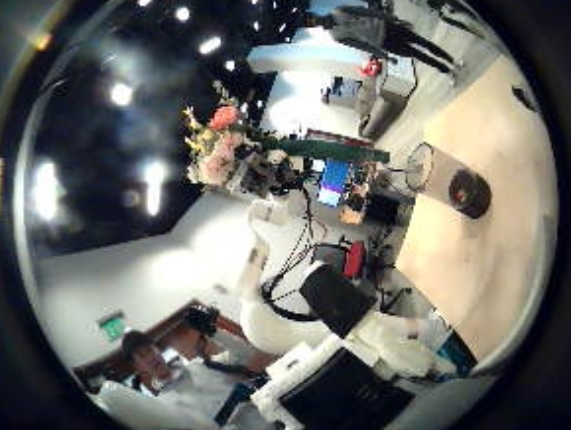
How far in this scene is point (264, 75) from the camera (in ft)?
12.021

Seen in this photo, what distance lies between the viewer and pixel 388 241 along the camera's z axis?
1859mm

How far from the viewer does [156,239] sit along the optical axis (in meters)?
2.148

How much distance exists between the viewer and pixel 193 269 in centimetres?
185.7

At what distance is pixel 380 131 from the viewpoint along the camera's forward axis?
2.855 meters

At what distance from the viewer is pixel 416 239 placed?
0.503 meters

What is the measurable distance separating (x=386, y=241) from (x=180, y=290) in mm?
2879

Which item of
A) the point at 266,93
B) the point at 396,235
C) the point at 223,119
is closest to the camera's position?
the point at 223,119

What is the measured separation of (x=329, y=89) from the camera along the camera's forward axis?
3129 millimetres

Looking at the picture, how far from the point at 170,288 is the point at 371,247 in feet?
9.874

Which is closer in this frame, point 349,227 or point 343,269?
point 343,269

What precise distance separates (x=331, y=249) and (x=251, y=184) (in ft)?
7.144

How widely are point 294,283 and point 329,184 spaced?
1419 millimetres

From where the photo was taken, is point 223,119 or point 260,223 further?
point 260,223

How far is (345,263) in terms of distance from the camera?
205.8 centimetres

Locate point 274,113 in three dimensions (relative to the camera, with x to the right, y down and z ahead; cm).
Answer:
(-33.4, -311.5, 398.4)

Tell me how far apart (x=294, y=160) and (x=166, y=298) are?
2080 mm

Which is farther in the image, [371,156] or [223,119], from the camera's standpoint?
[223,119]

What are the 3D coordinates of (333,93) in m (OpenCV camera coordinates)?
(1.346, -3.325, 3.223)

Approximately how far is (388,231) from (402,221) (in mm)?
343

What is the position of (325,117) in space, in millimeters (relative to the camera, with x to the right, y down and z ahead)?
(1178, -2807, 3707)

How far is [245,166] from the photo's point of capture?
0.265 m

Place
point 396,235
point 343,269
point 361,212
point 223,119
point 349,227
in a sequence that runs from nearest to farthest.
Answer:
point 223,119 → point 361,212 → point 396,235 → point 343,269 → point 349,227
